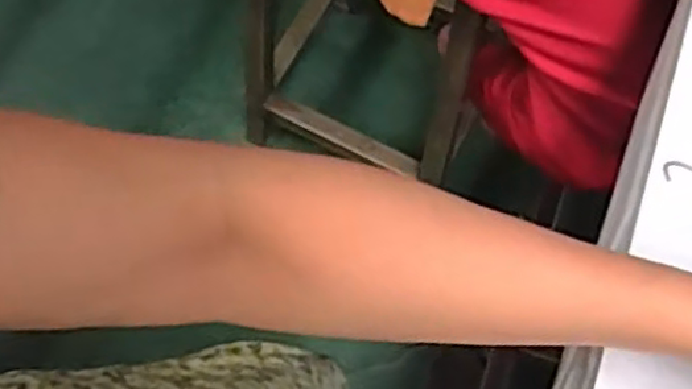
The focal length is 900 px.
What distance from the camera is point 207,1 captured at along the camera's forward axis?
1.63 m

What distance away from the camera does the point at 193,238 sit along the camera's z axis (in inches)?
12.21

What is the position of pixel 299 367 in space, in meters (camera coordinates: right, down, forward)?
(-0.040, 0.149, 0.780)

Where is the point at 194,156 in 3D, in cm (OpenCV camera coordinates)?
(-5.4, -1.4, 32.3)

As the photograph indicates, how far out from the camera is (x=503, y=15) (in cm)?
74.7

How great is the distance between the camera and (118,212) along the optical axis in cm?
29.0

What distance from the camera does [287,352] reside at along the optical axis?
797 millimetres

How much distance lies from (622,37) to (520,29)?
8.5cm

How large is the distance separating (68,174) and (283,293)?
97 mm

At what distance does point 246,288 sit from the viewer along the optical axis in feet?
1.11

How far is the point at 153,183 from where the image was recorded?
304 mm

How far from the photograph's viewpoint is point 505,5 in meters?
0.74

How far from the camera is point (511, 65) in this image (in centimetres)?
101.9

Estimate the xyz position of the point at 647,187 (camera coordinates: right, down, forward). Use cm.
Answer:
(17.4, -0.4, 51.3)
